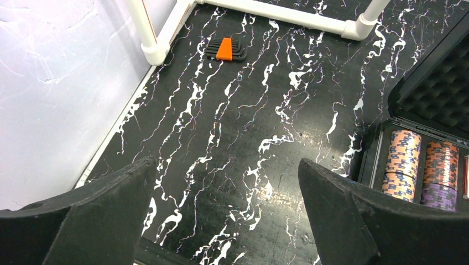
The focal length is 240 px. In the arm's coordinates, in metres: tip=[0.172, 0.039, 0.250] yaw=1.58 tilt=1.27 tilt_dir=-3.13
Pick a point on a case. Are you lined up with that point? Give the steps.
Case: at (428, 96)
Spot straight below the gripper: (226, 205)
Offset right in the image ~ 0.285 m
Offset up in the image ~ 0.139 m
Image right, in the arm's axes = (cos(yaw), sin(yaw)) = (cos(1.58), sin(1.58)) = (-0.009, 1.000)
Image up, in the arm's axes = (-sin(yaw), cos(yaw)) = (-1.000, -0.009)
Move = offset right * image right + offset up * image up = 0.285 * (-0.009, 1.000) + 0.139 * (-1.000, -0.009) = (-0.142, 0.284) m
Goal = tip + move = (0.172, 0.039) + (-0.142, 0.284) = (0.030, 0.323) m
Length of the move = sqrt((-0.142)**2 + 0.284**2) = 0.318 m
Lined up (within 0.02 m)? 0.318 >= 0.02, so no
